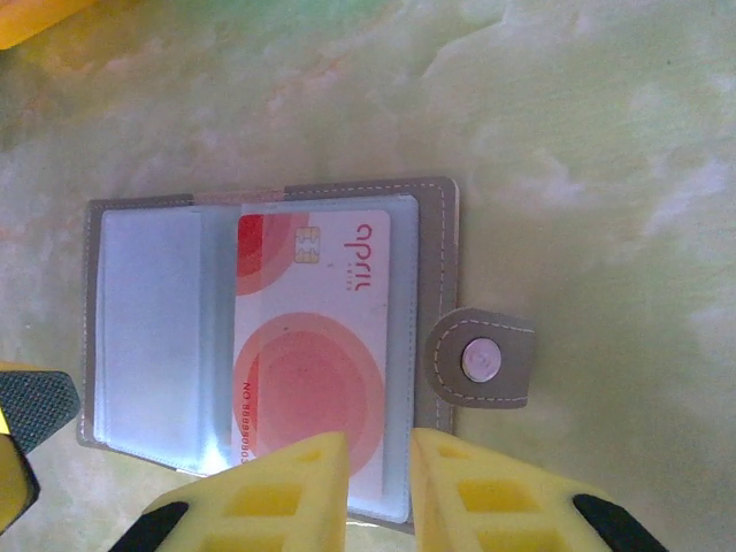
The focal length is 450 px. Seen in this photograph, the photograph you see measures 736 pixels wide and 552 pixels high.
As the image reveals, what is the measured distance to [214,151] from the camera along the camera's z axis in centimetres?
17.0

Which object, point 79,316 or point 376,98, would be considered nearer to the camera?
point 376,98

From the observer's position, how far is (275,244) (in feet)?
0.475

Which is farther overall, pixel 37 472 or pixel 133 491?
pixel 37 472

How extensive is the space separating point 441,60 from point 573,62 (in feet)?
0.122

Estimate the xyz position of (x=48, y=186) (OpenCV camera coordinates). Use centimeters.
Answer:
(-15.5, -4.3, 21.3)

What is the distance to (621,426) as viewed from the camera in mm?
111

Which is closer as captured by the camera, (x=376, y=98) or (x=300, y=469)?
(x=300, y=469)

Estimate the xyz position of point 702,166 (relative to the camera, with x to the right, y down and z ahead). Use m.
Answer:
(0.079, -0.027, 0.106)

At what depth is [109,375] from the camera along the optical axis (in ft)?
0.582

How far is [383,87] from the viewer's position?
0.465 feet

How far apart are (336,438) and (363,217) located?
6.8 centimetres

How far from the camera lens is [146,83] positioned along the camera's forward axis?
0.613ft

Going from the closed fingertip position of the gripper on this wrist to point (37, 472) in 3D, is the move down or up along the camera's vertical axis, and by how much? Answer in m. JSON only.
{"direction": "down", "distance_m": 0.055}

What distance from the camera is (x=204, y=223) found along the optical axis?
158 millimetres

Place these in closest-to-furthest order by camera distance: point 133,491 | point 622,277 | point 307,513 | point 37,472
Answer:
point 307,513, point 622,277, point 133,491, point 37,472

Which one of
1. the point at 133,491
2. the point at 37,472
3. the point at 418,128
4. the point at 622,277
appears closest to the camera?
the point at 622,277

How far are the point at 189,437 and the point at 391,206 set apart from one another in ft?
0.357

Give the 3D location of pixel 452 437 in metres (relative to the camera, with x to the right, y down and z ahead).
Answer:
(0.015, 0.031, 0.085)

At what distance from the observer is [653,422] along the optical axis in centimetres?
10.8

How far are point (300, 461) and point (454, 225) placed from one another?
7.6cm

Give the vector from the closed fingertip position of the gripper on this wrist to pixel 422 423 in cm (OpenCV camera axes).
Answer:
(1.3, 0.5, 3.3)

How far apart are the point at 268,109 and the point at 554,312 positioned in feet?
0.386

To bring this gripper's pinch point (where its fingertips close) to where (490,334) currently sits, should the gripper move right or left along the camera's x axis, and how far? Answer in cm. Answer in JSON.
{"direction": "right", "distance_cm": 2.5}

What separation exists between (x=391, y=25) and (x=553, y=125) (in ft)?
0.202

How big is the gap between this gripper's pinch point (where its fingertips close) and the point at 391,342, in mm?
41

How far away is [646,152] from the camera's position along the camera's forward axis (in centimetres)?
11.1
